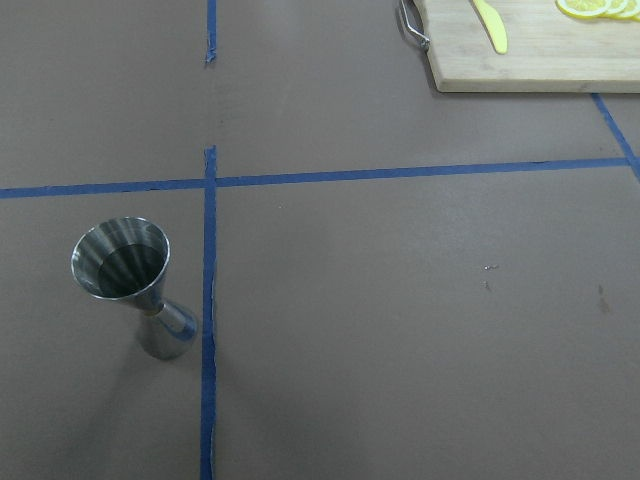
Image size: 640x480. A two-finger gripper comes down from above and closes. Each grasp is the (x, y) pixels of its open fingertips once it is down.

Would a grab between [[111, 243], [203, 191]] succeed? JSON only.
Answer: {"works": false, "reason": "finger_hits_object"}

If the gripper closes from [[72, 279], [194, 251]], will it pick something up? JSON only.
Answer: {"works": true}

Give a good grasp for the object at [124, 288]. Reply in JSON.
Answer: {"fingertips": [[77, 315], [192, 247]]}

